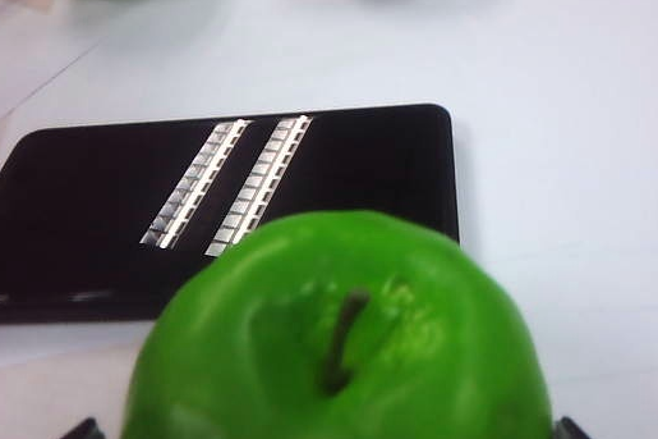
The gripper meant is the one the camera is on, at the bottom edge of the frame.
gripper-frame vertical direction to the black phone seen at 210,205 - down
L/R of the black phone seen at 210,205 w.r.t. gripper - left
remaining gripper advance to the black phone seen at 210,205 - 0.100 m
